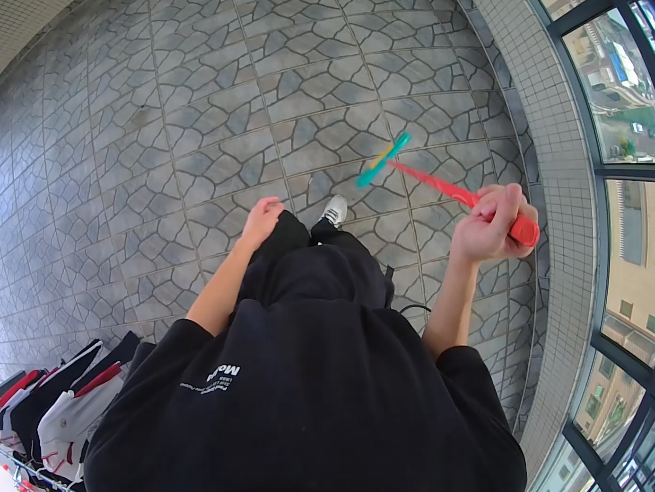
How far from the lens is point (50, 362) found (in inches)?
64.28

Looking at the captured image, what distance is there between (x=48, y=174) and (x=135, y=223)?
0.991 metres

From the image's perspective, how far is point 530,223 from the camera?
0.722ft

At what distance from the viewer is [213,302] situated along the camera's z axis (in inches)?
17.48

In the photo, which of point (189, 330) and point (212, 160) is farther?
point (212, 160)

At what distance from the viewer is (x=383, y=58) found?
138.0 cm

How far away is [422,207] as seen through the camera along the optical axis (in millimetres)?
1543

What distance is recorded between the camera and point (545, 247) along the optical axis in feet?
4.893

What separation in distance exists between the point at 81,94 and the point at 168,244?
4.365 feet

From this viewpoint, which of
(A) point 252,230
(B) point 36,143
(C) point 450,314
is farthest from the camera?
(B) point 36,143

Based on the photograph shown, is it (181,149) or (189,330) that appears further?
(181,149)

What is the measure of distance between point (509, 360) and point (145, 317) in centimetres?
250.7

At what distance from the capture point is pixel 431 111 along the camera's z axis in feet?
4.777

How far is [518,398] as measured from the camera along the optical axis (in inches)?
66.22

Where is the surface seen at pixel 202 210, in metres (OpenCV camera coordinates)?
(-0.685, -0.203, 1.501)

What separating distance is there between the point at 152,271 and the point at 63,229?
2.884 ft

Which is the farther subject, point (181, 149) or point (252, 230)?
point (181, 149)

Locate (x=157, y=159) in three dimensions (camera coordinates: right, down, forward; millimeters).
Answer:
(-965, -524, 1434)

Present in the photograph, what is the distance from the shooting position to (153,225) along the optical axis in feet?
4.969

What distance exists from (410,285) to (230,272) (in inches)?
50.30

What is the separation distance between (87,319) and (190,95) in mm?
1765

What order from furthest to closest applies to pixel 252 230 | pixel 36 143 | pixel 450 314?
pixel 36 143
pixel 252 230
pixel 450 314

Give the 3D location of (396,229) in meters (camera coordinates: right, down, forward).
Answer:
(0.374, -0.093, 1.540)
